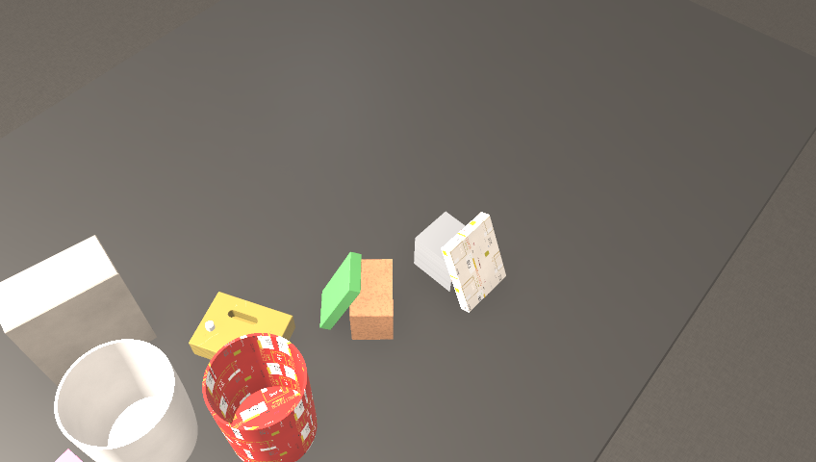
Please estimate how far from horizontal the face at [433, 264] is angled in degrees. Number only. 90
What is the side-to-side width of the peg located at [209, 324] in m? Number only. 0.008
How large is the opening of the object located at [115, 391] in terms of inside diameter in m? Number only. 0.086
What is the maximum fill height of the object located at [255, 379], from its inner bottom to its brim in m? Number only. 0.103
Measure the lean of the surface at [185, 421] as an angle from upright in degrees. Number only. 2
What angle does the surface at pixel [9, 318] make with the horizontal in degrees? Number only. 0
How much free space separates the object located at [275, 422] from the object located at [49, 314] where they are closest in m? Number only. 0.112
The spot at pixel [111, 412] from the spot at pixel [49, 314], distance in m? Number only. 0.112
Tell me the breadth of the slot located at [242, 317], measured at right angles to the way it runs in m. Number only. 0.008
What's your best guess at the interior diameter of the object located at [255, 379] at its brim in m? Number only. 0.078
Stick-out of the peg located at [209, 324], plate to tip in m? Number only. 0.006
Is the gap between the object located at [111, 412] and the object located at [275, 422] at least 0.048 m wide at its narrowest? no
